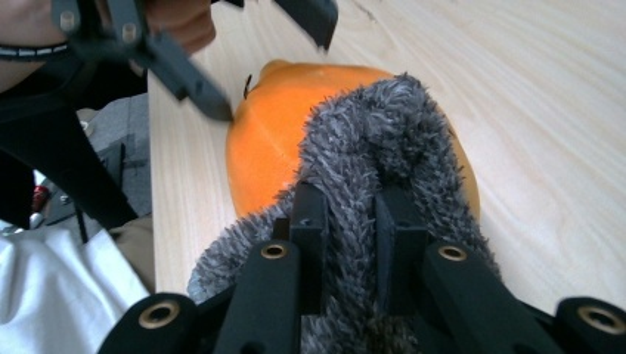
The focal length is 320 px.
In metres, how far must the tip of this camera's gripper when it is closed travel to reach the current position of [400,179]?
0.027

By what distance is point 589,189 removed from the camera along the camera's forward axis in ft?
0.629

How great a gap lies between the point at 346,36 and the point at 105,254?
341 mm

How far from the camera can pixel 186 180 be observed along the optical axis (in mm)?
273

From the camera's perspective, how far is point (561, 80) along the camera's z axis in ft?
0.802

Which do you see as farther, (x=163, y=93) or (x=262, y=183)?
(x=163, y=93)

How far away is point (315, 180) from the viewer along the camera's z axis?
87 millimetres

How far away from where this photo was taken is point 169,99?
1.151ft

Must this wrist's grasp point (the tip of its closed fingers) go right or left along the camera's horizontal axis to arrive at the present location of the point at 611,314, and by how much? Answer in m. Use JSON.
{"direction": "right", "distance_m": 0.042}

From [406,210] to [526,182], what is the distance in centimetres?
17.1

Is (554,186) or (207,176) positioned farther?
(207,176)

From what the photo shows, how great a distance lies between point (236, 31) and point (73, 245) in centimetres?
30.8

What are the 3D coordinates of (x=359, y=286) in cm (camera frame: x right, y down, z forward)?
(1.2, 2.7, 7.9)

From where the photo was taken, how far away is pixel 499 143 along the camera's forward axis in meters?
0.224

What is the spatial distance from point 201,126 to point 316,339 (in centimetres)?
27.1

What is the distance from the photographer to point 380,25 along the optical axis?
0.341 m

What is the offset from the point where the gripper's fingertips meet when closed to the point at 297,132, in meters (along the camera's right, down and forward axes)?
(-0.014, -0.022, 0.001)

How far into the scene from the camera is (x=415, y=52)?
0.303 metres

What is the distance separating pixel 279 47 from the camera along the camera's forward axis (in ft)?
1.183

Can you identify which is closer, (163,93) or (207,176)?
(207,176)

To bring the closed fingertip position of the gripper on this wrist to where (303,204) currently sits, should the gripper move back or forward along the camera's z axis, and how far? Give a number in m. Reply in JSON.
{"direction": "back", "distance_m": 0.033}

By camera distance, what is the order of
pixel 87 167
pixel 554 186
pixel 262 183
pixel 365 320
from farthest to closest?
pixel 87 167 → pixel 554 186 → pixel 262 183 → pixel 365 320

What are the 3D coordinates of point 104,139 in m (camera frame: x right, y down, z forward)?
(-0.985, -0.177, 1.504)

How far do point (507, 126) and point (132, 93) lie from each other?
142.6 cm

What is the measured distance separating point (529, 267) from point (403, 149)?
0.140 m

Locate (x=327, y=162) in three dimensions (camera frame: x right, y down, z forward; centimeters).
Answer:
(0.4, -0.4, 8.6)

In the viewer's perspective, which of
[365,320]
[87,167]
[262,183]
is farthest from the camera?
[87,167]
